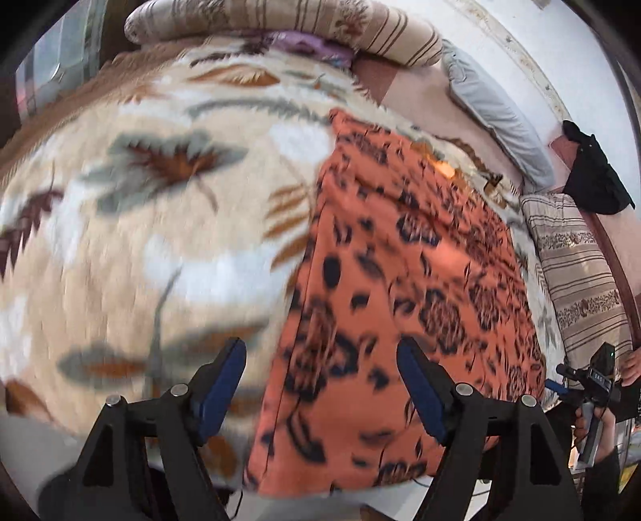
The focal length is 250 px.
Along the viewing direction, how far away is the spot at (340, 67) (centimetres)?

44.5 cm

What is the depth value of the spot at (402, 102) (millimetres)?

518 mm

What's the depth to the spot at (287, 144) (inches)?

10.1 in

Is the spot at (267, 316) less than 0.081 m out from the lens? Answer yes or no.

No

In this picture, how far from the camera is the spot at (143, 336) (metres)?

0.117 m

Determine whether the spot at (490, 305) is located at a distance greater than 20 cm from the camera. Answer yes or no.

Yes

